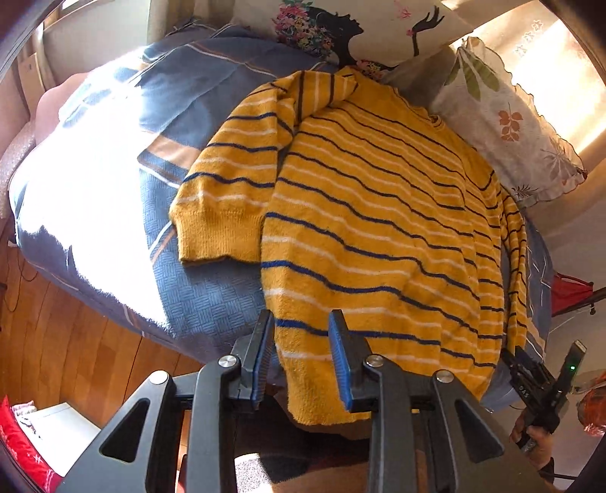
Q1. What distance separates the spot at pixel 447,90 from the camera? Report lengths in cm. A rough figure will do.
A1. Approximately 31 cm.

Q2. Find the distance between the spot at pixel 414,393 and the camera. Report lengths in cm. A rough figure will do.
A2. Approximately 6 cm.

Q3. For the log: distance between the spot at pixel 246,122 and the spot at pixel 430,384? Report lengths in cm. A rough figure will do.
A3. The distance is about 25 cm.

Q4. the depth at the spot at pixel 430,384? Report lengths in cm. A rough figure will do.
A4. Around 6 cm.

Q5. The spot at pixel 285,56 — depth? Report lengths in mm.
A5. 302 mm or so.

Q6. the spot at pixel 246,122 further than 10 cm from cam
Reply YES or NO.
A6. YES

